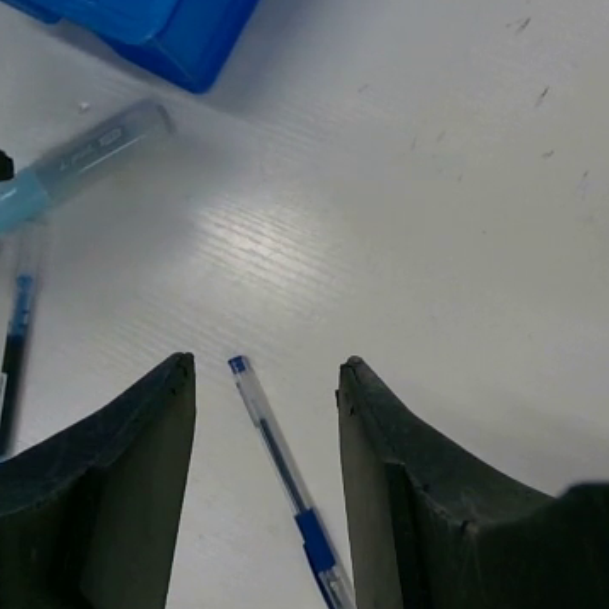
1. Is the blue pen seen at <334, 586> positioned to the left or right of the gripper in this frame?
right
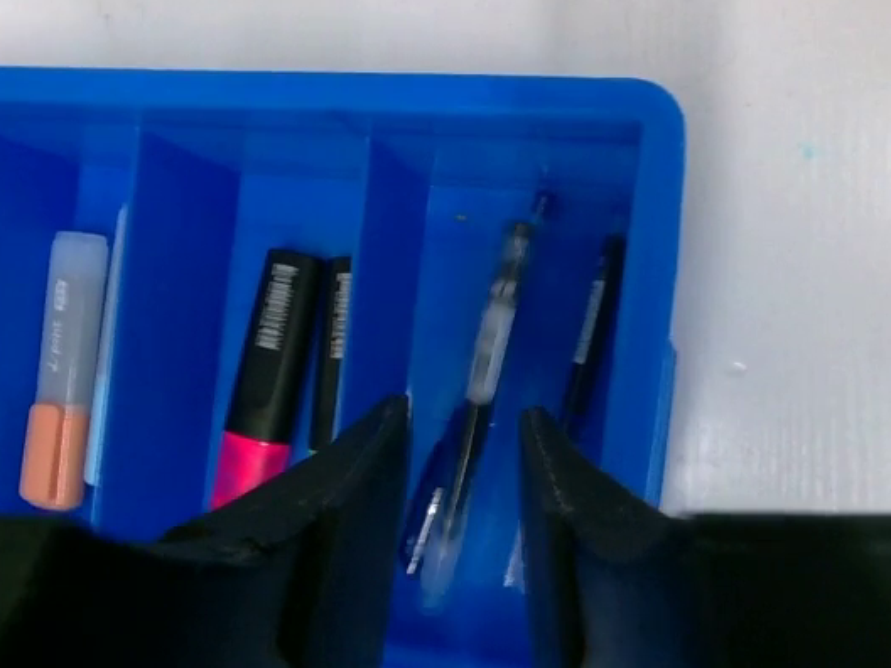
2. Is the blue divided tray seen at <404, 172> positioned to the left or right of the gripper in this frame?
left
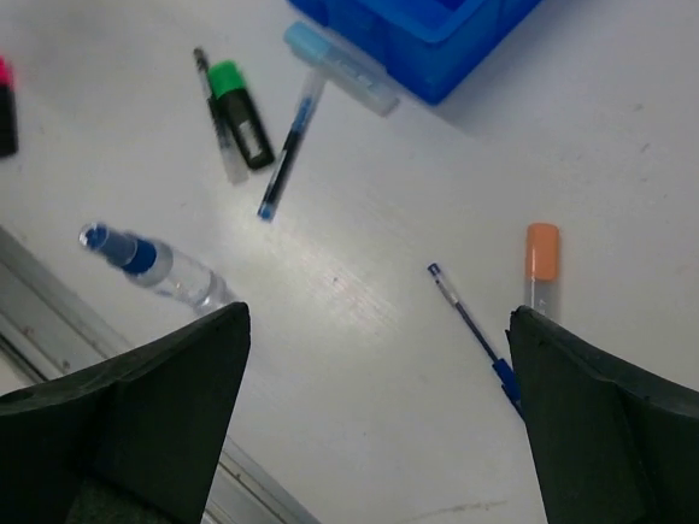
3. Is the blue pen seen at <315, 83> positioned to the left or right of the gripper in this frame?
left
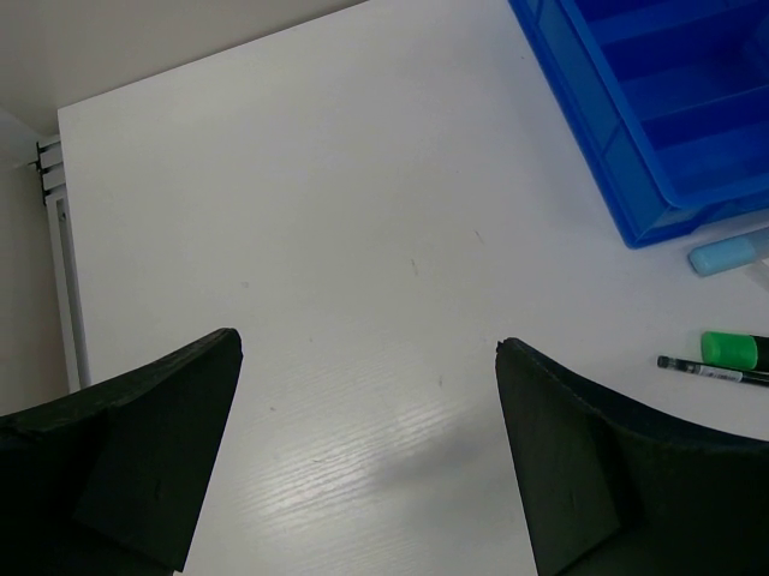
4. Is the blue pen positioned to the left or right of the gripper in this frame?
right
